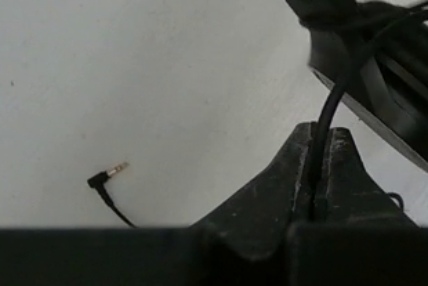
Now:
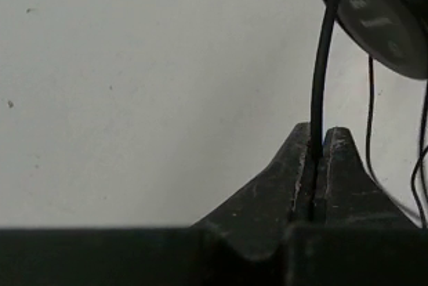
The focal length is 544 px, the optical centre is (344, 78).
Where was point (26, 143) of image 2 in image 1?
out of view
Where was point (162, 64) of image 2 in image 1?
[84, 58]
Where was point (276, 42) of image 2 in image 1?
[236, 44]
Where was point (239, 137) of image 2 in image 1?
[179, 160]
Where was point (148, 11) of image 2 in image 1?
out of view
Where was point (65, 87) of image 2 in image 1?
out of view
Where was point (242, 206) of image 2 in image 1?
on the gripper
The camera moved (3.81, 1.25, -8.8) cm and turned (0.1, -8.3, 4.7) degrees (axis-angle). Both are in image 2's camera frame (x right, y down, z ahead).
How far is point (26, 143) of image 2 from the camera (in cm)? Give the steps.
In image 1: out of view, so can't triangulate
Depth by eye ≈ 50.5 cm
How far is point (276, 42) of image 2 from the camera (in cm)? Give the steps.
In image 1: (236, 44)
Lens distortion: small
Without the rotation = (236, 44) rotated by (-0.1, 8.3, -4.7) degrees = (314, 51)
Parallax in x = 314 - 276 = 38 px
Pixels from centre = 314 - 344 = -30 px
Depth = (focal length × move right - pixels from centre × move ahead) / parallax = (544 × 3.81 - (-30) × (-8.8)) / 38 = (2072.64 - 264) / 38 = 1808.64 / 38 = 47.6 cm
